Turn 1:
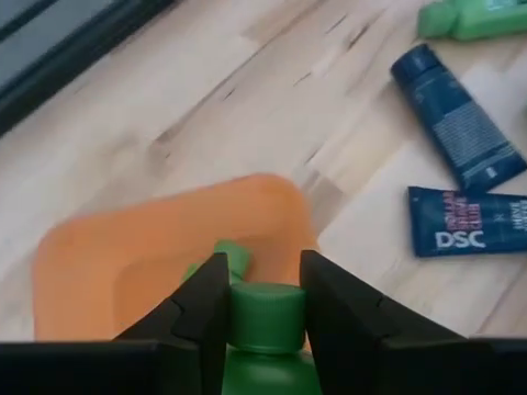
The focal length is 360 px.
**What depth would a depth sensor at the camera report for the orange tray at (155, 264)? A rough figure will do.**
9 in.

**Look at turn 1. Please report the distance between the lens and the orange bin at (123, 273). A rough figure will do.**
9 in.

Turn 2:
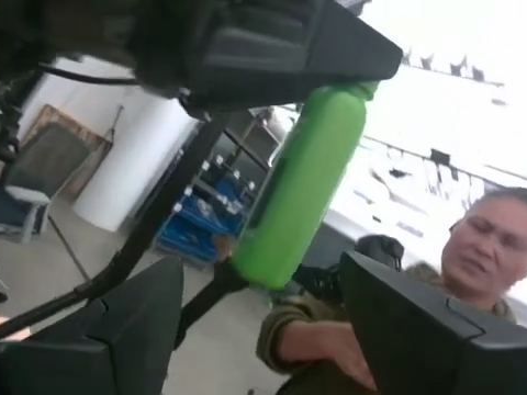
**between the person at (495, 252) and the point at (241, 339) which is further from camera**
The point at (241, 339).

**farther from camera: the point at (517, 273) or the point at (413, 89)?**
The point at (413, 89).

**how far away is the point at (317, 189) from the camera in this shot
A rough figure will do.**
5 in.

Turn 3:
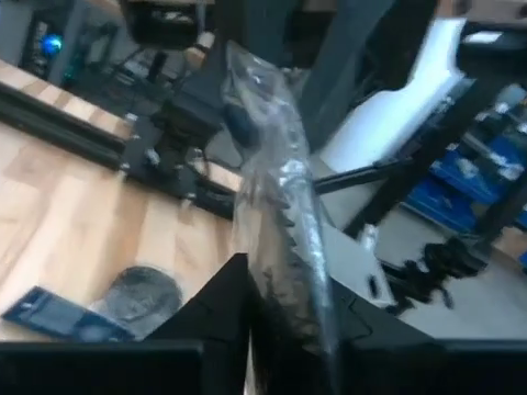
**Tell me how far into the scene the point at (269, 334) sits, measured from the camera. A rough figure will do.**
3 in.

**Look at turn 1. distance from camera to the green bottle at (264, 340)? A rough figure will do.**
3 in.

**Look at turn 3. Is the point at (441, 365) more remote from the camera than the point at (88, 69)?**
No.

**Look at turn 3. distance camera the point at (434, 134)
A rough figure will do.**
23 in.

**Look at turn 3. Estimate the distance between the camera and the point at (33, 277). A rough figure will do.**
12 in.

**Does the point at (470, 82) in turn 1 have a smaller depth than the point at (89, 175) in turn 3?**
Yes.

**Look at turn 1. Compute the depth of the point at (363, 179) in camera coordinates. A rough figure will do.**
9 in.

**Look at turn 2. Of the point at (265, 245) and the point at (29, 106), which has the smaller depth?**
The point at (265, 245).

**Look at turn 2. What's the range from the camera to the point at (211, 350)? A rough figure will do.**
131 in.

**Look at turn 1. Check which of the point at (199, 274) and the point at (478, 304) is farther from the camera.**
The point at (478, 304).

